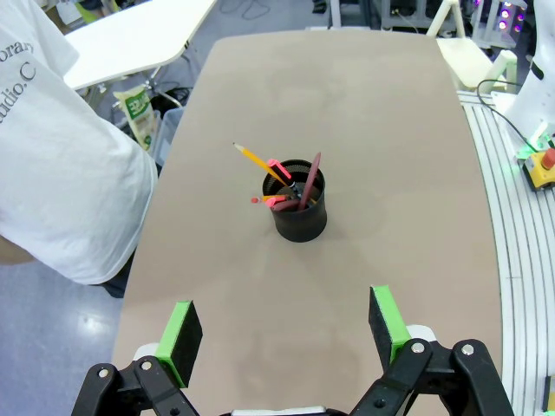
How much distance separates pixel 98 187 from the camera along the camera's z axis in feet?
1.808

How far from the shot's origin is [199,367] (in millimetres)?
415

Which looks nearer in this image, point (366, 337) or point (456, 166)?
point (366, 337)

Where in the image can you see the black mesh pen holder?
[300,211]

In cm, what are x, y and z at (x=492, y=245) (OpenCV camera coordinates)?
(33.9, 4.8, 42.1)

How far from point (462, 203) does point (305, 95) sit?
1.224ft

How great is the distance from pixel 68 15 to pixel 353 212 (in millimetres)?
4460

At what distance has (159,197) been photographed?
562 mm

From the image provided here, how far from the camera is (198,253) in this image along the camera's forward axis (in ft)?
1.636

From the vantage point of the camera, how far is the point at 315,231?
46.5 centimetres

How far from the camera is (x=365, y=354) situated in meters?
0.390

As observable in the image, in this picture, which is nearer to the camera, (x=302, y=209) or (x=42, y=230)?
(x=302, y=209)

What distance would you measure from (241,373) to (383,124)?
49.1 cm

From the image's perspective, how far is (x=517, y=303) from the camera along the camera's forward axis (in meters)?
0.485

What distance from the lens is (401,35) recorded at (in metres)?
0.681

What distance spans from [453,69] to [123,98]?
162.8cm

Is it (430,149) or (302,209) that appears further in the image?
(430,149)

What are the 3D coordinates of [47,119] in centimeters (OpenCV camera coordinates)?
(-41.1, -17.1, 43.0)
